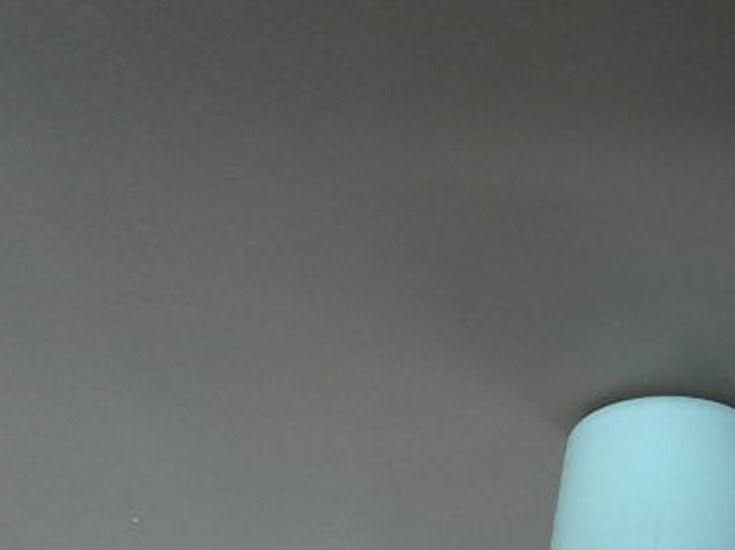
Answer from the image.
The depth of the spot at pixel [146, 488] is 36.2 cm.
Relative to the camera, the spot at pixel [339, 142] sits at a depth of 18.7 cm.
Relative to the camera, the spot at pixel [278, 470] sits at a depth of 33.3 cm.
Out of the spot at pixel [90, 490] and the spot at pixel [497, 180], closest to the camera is the spot at pixel [497, 180].
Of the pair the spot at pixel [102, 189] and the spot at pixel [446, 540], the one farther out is the spot at pixel [446, 540].
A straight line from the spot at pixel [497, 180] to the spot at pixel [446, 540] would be 22.9 cm long.
